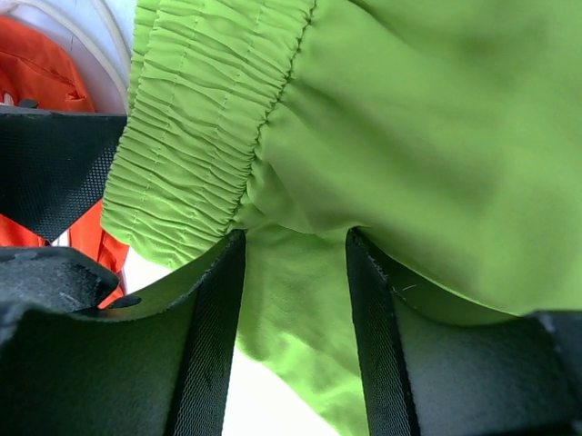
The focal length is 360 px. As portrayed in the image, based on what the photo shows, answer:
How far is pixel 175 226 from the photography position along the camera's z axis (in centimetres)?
14.8

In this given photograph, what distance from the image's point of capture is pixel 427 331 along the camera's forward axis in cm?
6.1

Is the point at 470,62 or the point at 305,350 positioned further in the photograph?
the point at 305,350

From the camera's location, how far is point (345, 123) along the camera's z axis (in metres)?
0.126

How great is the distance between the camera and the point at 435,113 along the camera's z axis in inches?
4.54

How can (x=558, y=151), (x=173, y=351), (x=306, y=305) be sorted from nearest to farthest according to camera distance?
(x=173, y=351) → (x=558, y=151) → (x=306, y=305)

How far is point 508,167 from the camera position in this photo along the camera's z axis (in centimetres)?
11.2

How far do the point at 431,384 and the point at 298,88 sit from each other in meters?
0.103

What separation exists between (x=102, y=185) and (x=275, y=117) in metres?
0.089

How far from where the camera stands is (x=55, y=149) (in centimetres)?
15.1

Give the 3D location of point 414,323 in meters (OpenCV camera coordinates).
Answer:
(0.024, 0.019, 0.066)

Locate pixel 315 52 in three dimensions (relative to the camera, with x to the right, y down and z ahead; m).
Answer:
(0.009, -0.059, 0.119)

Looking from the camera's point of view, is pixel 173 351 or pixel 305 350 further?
pixel 305 350

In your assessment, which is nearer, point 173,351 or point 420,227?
point 173,351

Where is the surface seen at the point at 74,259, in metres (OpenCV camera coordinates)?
(-0.051, 0.008, 0.082)

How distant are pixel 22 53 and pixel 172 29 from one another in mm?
154

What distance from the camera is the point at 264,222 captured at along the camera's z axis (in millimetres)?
149

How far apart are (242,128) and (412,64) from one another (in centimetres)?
6.3

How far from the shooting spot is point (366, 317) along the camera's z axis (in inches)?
4.23

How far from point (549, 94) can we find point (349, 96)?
0.203 feet

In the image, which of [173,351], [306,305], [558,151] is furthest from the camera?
[306,305]

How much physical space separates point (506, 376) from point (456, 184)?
0.291 ft

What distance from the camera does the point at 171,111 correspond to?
130 mm
